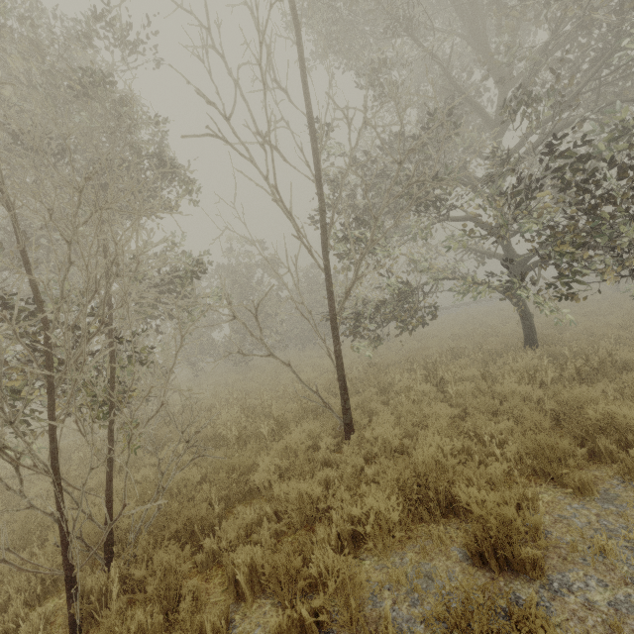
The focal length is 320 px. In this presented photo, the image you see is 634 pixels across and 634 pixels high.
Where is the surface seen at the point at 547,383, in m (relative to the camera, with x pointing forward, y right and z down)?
(7.25, 5.27, 1.53)

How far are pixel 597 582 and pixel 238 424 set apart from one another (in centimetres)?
646

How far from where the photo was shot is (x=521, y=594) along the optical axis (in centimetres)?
281

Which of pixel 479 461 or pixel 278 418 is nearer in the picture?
pixel 479 461

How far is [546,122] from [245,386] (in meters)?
12.9

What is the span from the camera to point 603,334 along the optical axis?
10.6 metres

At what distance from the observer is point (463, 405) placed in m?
7.04

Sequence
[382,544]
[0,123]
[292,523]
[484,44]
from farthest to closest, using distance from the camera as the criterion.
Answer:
1. [484,44]
2. [0,123]
3. [292,523]
4. [382,544]

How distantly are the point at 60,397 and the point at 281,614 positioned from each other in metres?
3.48

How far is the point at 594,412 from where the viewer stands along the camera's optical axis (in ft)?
15.9

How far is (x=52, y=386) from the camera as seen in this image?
152 inches

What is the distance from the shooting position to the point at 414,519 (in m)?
4.17

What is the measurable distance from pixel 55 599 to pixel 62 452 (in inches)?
205

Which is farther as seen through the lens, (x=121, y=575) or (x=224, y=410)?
(x=224, y=410)

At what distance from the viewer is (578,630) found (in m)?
2.46

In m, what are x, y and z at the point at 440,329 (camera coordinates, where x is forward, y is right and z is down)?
(19.02, 7.40, 0.74)

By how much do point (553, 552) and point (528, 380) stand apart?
4.74 meters

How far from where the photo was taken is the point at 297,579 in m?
3.25

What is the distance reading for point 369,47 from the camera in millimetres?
10336

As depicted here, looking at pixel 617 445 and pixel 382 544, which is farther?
pixel 617 445

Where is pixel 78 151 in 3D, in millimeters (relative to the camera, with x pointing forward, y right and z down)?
(6559, -4929, -3433)

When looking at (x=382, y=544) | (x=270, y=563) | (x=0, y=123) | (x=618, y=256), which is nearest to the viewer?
(x=270, y=563)

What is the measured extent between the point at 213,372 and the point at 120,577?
13.7m
